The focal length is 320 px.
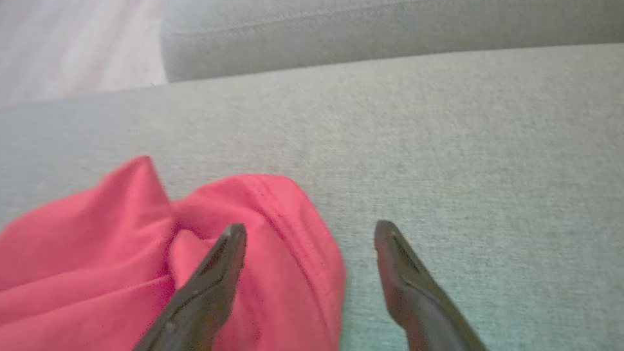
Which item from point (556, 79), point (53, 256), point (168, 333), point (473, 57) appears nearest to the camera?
point (168, 333)

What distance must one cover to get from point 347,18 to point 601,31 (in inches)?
9.63

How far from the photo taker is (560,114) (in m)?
0.178

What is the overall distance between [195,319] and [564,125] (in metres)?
0.202

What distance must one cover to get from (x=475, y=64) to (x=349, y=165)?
0.122 m

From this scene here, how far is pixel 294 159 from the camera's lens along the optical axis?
18.6cm

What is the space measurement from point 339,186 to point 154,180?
0.294 feet

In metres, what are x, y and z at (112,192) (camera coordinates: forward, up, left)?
(0.123, -0.007, 0.079)

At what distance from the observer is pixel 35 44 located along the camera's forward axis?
1.145 metres

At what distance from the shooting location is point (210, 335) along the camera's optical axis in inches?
2.83

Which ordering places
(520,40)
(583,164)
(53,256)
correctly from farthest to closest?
(520,40)
(583,164)
(53,256)

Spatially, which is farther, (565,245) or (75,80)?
(75,80)

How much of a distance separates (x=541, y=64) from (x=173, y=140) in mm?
248

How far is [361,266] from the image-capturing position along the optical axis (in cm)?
14.2

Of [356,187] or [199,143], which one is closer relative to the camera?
[356,187]

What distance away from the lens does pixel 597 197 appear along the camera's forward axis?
145mm

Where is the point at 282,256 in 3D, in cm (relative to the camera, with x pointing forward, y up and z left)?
(12.0, -3.1, 1.2)

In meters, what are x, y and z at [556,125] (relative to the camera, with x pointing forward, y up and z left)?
(0.174, 0.027, -0.132)

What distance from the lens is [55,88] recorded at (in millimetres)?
972

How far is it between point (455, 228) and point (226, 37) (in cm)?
31.6

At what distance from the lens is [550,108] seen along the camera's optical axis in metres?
0.182

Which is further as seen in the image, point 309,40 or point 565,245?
point 309,40

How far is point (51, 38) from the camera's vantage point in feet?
3.721
